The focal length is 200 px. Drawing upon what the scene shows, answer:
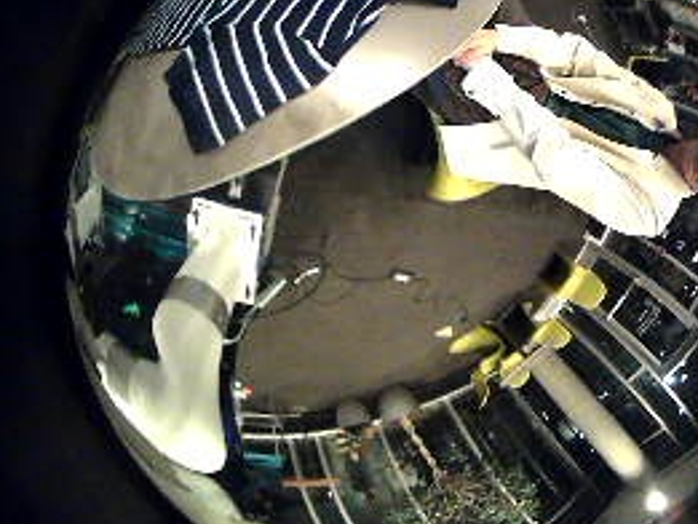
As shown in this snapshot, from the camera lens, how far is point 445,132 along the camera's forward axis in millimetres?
444

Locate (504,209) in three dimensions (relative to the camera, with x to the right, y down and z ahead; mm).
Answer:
(1135, -386, 1157)

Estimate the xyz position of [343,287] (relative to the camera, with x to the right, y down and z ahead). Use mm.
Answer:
(-39, 168, 1380)

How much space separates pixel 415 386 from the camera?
2.71 metres

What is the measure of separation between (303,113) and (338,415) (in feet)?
9.61

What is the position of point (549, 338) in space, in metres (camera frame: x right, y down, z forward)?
(2.568, 1.184, 1.732)

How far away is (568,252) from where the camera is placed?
1627 mm

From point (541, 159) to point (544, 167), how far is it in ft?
0.06

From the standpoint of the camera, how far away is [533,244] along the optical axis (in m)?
1.42

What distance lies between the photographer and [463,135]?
41.1cm

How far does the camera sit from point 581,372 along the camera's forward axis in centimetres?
162.1

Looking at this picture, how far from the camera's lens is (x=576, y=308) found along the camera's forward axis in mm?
1924

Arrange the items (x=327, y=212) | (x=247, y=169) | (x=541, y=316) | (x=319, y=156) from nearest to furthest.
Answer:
(x=247, y=169), (x=319, y=156), (x=327, y=212), (x=541, y=316)

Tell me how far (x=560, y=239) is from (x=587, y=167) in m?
2.34

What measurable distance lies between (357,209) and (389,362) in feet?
5.64

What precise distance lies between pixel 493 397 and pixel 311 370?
3.42m

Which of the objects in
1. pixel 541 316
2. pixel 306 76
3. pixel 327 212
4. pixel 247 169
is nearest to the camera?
pixel 306 76

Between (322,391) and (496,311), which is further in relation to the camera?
(322,391)

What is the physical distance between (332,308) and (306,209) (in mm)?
737

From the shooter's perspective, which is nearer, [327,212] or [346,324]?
[327,212]

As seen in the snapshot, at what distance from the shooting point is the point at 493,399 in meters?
2.73

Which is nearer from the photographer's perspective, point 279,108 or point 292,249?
point 279,108

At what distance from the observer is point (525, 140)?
0.836 feet
